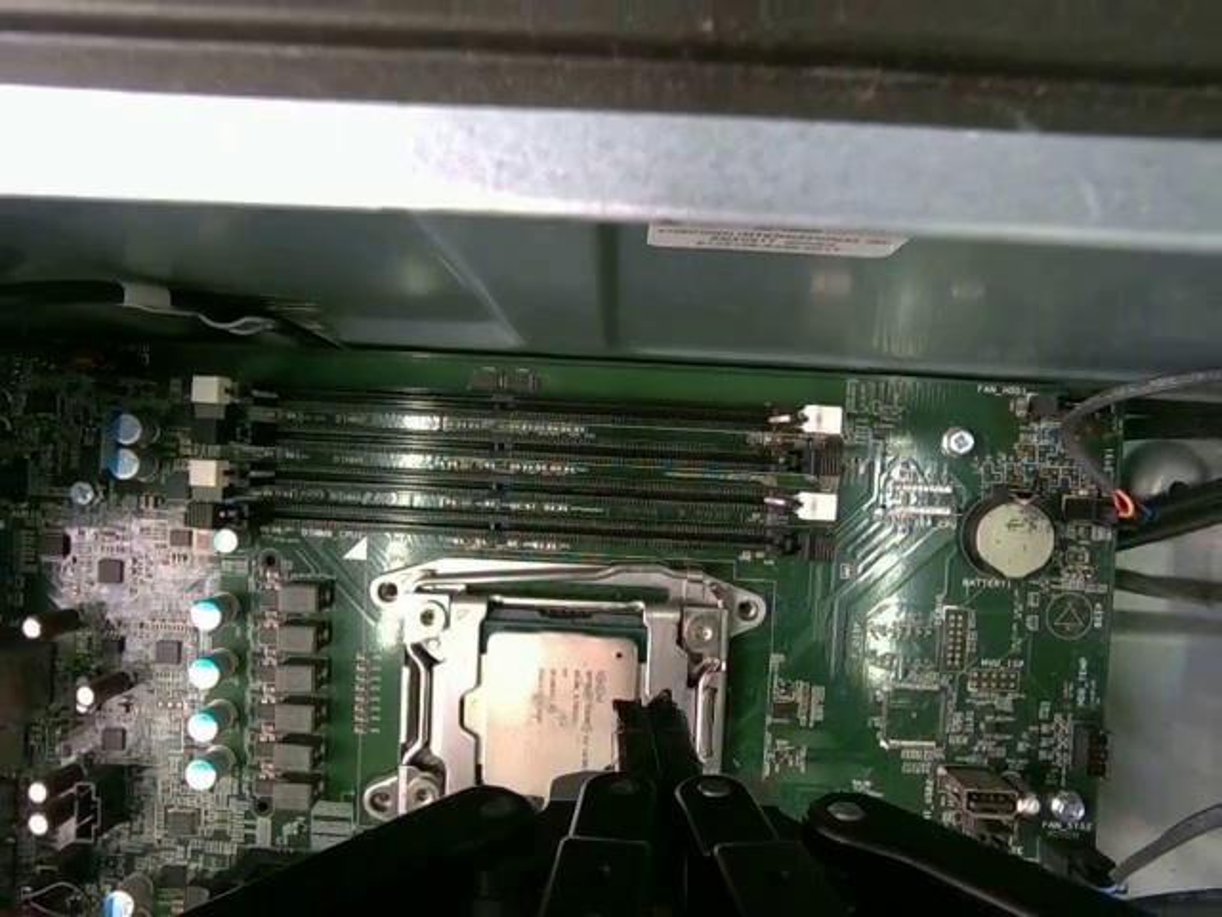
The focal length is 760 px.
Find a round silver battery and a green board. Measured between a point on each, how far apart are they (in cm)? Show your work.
Round silver battery: at (1007, 537), depth ≈ 19.0 cm
Green board: at (917, 631), depth ≈ 19.7 cm
Difference in the image plane ≈ 3.2 cm
Depth difference = 19.7 - 19.0 = 0.7 cm
Total distance = √(difference in the image plane² + depth difference²) = √(3.2² + 0.7²) = 3.3 cm
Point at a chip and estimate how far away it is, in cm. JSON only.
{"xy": [554, 711], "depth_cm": 19.1}
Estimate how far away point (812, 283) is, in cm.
11.1
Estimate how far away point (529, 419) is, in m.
0.196
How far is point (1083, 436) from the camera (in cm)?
19.5
